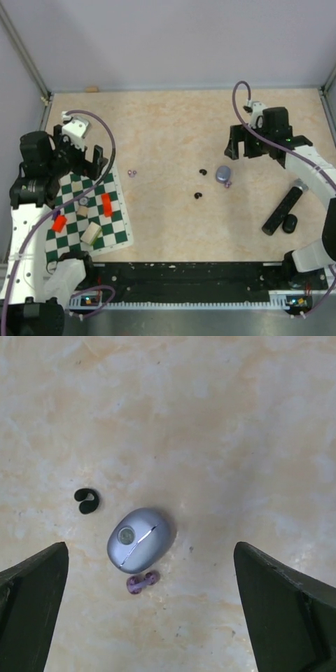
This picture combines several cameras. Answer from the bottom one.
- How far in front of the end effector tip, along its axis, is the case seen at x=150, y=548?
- 6.3 centimetres
